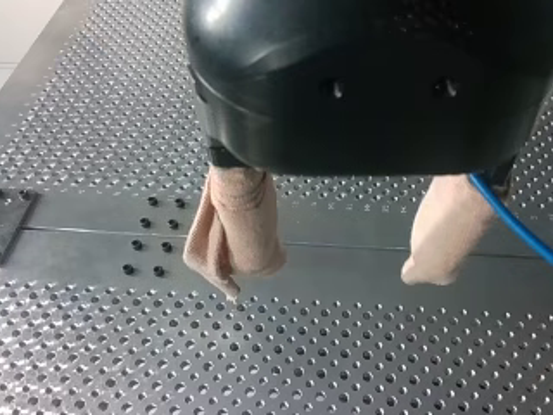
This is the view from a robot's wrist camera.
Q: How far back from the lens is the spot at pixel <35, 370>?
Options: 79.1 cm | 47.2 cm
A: 47.2 cm
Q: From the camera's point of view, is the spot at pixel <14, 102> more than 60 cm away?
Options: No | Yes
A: Yes
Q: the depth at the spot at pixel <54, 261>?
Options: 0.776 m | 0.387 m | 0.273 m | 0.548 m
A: 0.548 m
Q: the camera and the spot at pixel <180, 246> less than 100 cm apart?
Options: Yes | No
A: Yes
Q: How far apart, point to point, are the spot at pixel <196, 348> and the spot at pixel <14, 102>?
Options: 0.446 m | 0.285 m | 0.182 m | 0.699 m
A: 0.446 m
